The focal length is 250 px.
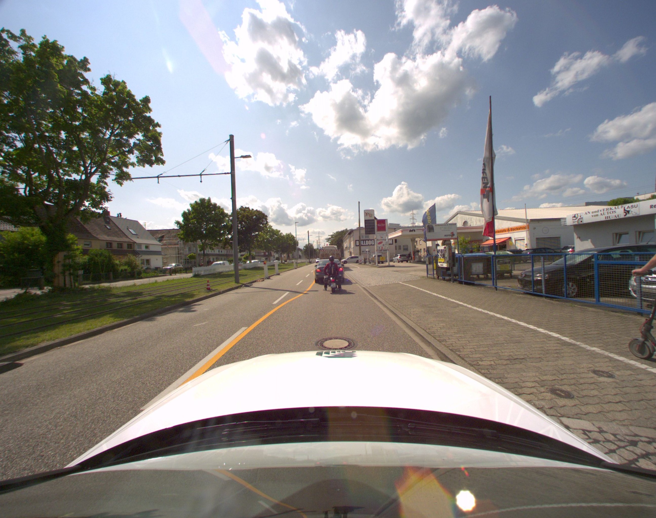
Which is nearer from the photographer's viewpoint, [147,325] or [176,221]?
[147,325]

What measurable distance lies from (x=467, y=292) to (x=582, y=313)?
3.52m

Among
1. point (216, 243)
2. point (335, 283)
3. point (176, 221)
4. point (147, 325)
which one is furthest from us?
point (216, 243)

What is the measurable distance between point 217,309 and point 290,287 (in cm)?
557

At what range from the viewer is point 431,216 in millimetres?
23176

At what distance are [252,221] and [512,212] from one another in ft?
139

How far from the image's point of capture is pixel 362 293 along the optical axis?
10464 mm

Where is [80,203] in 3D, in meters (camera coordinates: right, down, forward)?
(-15.86, -3.33, 15.44)

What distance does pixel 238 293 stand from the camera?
490 inches

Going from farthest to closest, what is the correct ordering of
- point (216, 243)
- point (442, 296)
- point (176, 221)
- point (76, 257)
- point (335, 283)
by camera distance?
point (216, 243), point (176, 221), point (76, 257), point (335, 283), point (442, 296)

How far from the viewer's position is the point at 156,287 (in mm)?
17491

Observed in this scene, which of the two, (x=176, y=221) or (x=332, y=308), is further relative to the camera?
(x=176, y=221)

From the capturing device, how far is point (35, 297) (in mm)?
11630

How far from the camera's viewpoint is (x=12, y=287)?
74.8 ft

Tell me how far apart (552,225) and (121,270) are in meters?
49.1

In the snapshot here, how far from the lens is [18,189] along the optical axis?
1673cm

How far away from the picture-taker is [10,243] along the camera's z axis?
23946mm

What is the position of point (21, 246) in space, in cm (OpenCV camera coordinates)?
(-2993, -99, 2361)

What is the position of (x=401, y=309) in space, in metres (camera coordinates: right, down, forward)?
(1.86, 1.38, 6.61)

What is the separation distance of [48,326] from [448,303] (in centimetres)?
1126

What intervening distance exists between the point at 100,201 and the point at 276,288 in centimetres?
1494

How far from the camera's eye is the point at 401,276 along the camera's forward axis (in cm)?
1686

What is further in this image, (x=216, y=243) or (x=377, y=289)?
(x=216, y=243)
